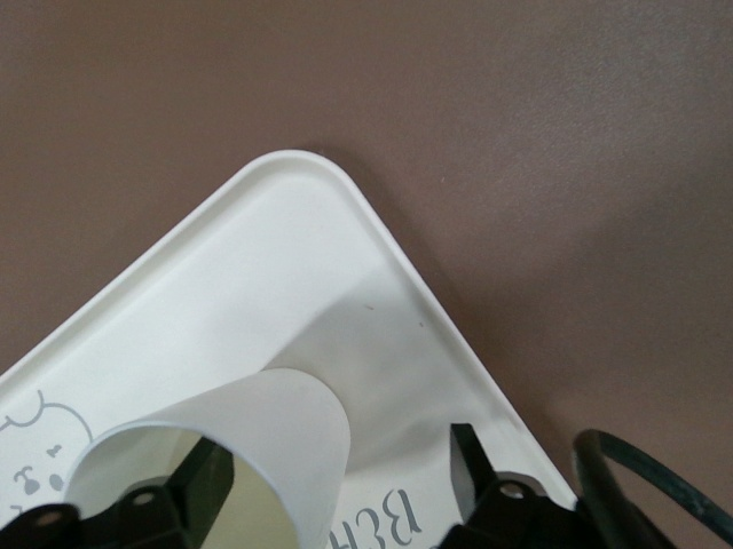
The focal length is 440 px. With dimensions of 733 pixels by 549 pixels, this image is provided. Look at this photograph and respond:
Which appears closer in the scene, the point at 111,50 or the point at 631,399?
the point at 631,399

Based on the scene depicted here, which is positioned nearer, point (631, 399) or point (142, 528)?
point (142, 528)

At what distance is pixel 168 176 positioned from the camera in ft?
0.660

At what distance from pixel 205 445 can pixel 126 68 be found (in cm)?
17.2

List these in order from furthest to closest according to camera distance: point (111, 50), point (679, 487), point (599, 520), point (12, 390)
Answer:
point (12, 390)
point (111, 50)
point (679, 487)
point (599, 520)

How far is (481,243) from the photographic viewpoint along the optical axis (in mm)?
178

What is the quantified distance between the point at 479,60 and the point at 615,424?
0.153 m

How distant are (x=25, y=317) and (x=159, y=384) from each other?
0.273 ft

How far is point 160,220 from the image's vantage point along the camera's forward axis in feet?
0.670

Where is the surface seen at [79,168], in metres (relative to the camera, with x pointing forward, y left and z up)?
(0.210, 0.139, 0.052)

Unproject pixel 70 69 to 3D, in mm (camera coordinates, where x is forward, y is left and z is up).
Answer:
(206, 140, 97)

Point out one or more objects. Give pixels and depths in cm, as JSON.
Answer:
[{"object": "cup", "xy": [247, 440], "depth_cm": 12.4}, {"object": "tray", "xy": [265, 264], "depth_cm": 19.3}]

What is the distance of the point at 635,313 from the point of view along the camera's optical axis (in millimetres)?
169

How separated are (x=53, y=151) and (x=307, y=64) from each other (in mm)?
133

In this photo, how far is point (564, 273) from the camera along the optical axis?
173 mm

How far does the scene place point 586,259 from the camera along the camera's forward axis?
170 millimetres

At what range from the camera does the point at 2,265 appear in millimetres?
225

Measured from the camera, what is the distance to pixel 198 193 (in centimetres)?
19.9
